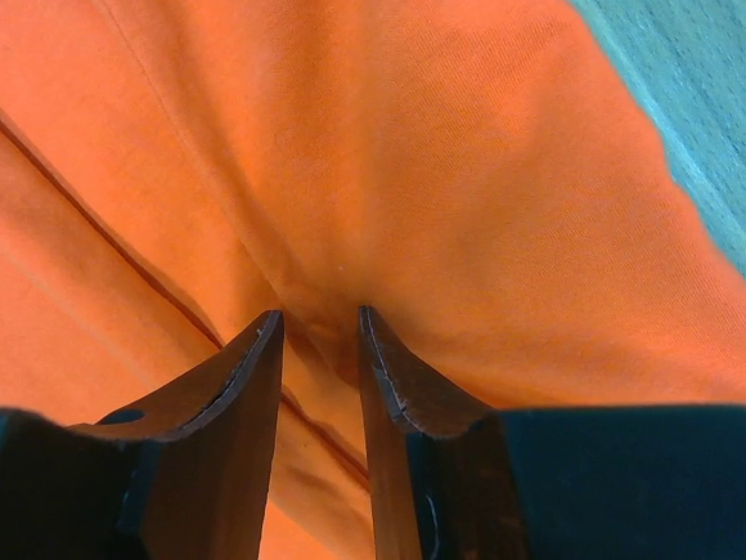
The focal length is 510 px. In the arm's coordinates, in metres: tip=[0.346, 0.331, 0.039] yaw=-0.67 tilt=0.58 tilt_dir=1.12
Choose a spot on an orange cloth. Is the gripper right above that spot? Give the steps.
Orange cloth: at (184, 140)
Spot straight below the gripper: (321, 314)
Offset right in the picture: about -0.038 m
Offset up in the picture: about 0.051 m
Picture right, in the arm's axes = (cos(yaw), sin(yaw)) = (cos(-0.67), sin(-0.67)) = (0.784, -0.621)
Picture up, in the arm's axes = (-sin(yaw), cos(yaw)) = (0.621, 0.784)
Move = offset right * picture right + offset up * picture up = -0.038 * (0.784, -0.621) + 0.051 * (0.621, 0.784) = (0.002, 0.064) m
Goal = tip + move = (0.346, 0.331) + (0.002, 0.064) = (0.348, 0.395) m
Distance to move = sqrt(0.002^2 + 0.064^2) = 0.064 m
Lined up (within 0.02 m)? 0.064 >= 0.02, so no
